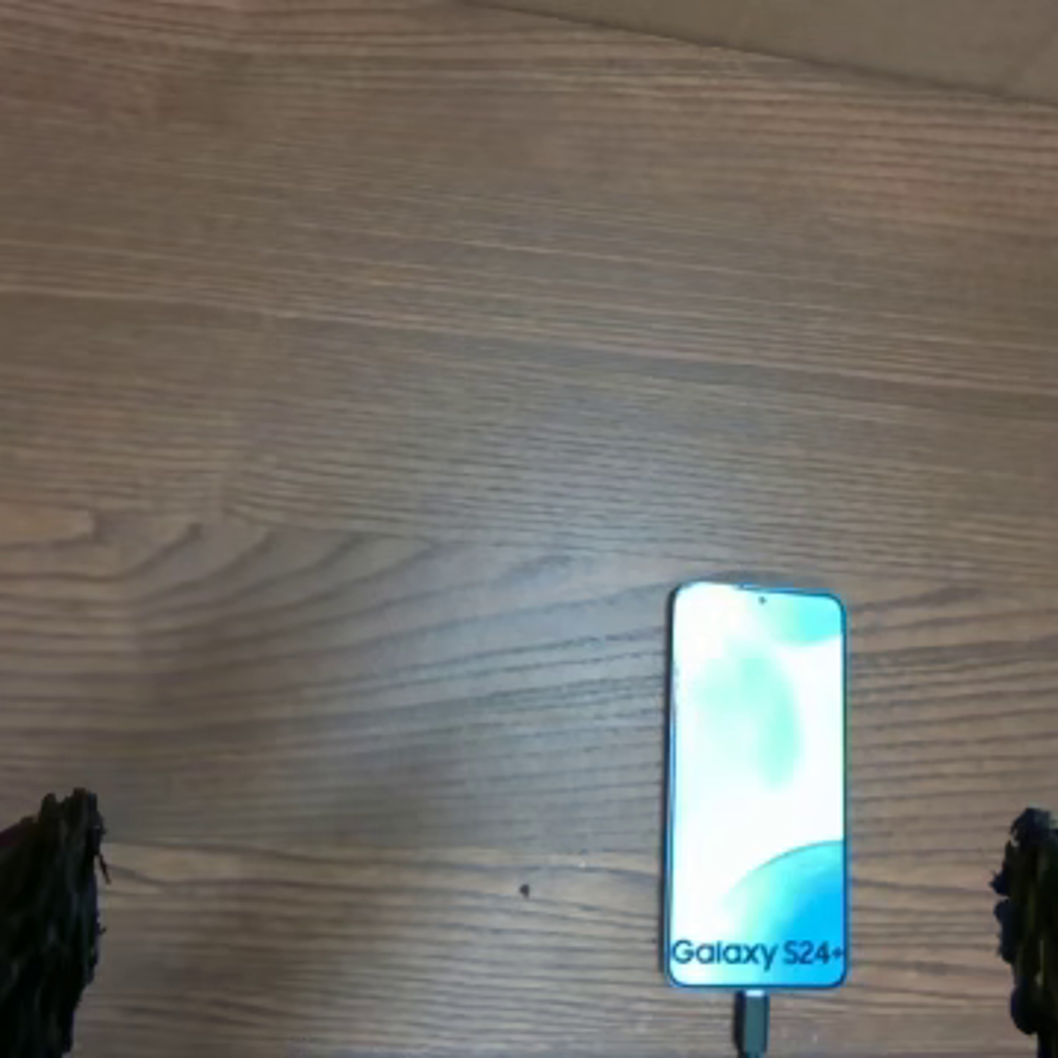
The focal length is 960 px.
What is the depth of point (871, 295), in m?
0.446
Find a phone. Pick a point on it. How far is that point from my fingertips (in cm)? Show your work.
Where the fingertips would meet: pixel (551, 868), depth ≈ 9.5 cm
Phone: pixel (756, 891), depth ≈ 37.4 cm
Ahead = object depth - fingertip depth = 37.4 - 9.5 = 27.9 cm
Right of the fingertips ≈ 7.8 cm
Down from the fingertips ≈ 10.8 cm
Distance = sqrt(ahead^2 + right^2 + down^2) = sqrt(27.9^2 + 7.8^2 + 10.8^2) = 30.9 cm
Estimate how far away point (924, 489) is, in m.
0.431
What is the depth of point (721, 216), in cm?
44.0
